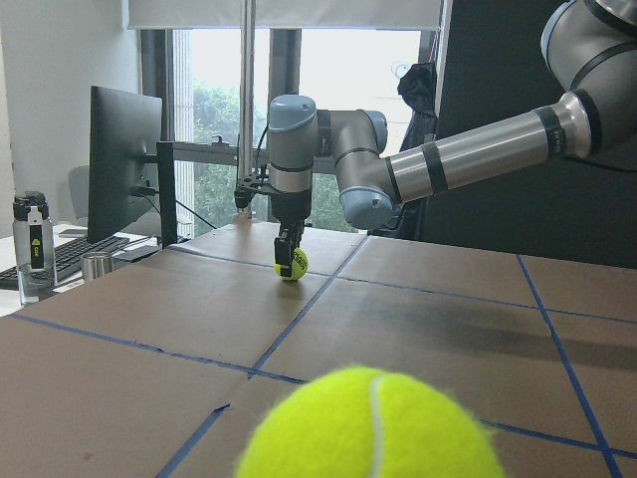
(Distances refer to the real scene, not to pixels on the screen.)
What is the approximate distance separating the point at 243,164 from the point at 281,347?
0.827 m

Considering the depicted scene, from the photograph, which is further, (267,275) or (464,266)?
(464,266)

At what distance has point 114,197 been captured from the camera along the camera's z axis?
1.034m

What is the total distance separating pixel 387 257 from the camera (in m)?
1.129

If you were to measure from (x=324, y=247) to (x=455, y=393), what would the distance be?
2.148 ft

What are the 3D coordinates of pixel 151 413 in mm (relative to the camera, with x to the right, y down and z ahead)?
(-177, 182, 490)

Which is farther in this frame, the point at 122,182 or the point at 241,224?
the point at 241,224

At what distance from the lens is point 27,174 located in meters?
2.102

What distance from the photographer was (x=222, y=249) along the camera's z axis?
110.8cm

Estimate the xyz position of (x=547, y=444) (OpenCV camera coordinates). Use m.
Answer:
(0.237, 0.210, 0.478)

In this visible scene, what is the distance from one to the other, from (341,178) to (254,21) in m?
0.822

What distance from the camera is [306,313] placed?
0.771 meters

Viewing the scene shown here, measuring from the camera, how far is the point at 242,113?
134.5cm

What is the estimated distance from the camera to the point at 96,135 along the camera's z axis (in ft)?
3.015

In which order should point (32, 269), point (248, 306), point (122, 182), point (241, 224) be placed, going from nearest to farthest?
point (248, 306), point (32, 269), point (122, 182), point (241, 224)

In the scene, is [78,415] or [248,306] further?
[248,306]

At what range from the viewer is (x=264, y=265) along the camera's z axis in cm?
100.8

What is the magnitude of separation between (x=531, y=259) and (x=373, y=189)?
0.723m

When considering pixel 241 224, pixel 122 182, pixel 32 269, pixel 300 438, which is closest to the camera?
pixel 300 438

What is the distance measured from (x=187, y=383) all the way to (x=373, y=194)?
34.6 centimetres

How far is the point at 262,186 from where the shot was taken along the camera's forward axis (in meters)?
0.805

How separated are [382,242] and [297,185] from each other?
0.541m

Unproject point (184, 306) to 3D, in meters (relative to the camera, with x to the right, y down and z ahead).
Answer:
(-0.223, 0.107, 0.768)
